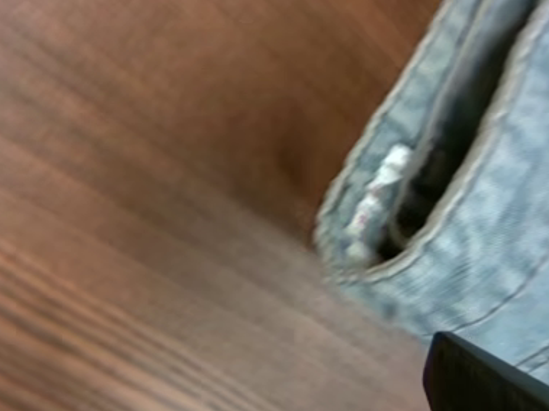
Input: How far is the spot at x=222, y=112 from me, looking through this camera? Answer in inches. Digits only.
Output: 5.8
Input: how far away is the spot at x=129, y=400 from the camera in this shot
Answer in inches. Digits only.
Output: 6.6
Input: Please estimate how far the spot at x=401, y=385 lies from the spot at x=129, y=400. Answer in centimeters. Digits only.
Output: 11.9
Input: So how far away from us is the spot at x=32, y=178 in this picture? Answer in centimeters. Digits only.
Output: 13.1
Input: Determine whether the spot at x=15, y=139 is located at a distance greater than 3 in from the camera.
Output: Yes
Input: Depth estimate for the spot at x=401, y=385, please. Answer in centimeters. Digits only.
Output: 21.8
